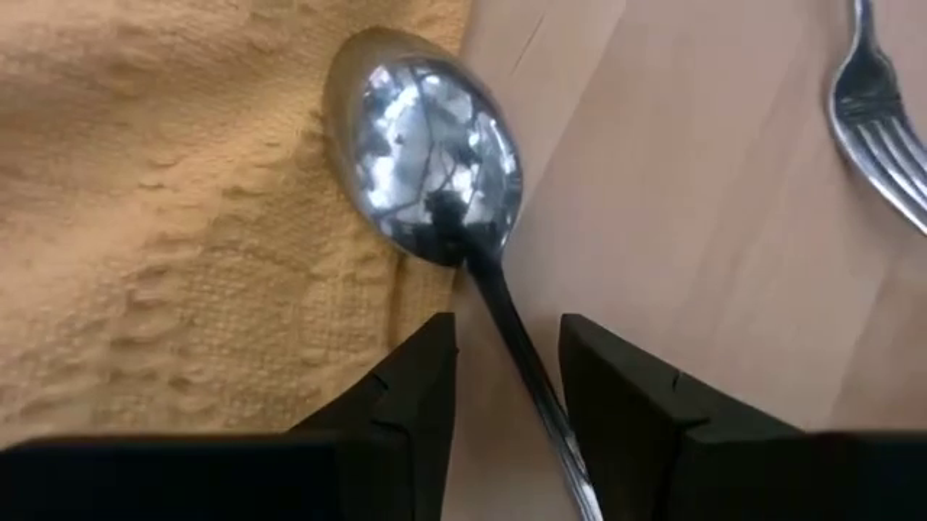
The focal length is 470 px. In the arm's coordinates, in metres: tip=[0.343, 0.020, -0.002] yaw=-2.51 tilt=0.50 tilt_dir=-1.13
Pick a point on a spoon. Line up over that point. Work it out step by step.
Spoon: pixel (420, 165)
Where the gripper would land: (506, 336)
Error right in the picture ~ -0.021 m
Error up in the picture ~ 0.038 m
Picture right, in the arm's axes = (cos(yaw), sin(yaw)) = (cos(-2.51), sin(-2.51)) = (-0.807, -0.590)
Picture up, in the arm's axes = (-sin(yaw), cos(yaw)) = (0.590, -0.807)
Move = error right * picture right + error up * picture up = -0.021 * (-0.807, -0.590) + 0.038 * (0.590, -0.807) = (0.039, -0.018) m
Target = tip + move = (0.343, 0.020) + (0.039, -0.018) = (0.382, 0.002) m
Distance to move = sqrt(0.039**2 + (-0.018)**2) = 0.043 m
Lined up to begin with (within 0.02 m)? 0.043 >= 0.02, so no
